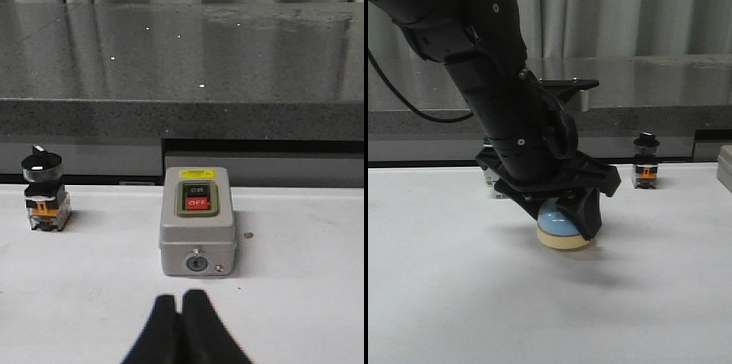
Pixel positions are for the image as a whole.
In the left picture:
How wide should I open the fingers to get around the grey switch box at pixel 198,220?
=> 5.7cm
